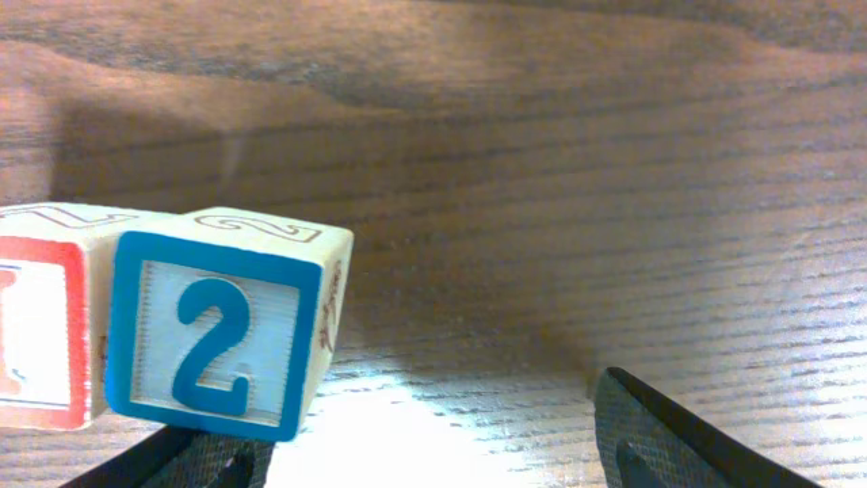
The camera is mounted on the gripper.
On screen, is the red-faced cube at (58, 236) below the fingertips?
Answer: No.
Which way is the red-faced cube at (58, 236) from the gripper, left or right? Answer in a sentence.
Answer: The side of the gripper that the red-faced cube at (58, 236) is on is the left.
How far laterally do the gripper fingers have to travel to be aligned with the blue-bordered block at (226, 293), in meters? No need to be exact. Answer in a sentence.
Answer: Centering the tool tip on the blue-bordered block at (226, 293) calls for a sideways translation of 0.03 meters left.
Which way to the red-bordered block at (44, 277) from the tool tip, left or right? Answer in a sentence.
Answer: Relative to the end effector, the red-bordered block at (44, 277) falls on the left.
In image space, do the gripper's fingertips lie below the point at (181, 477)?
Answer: No.
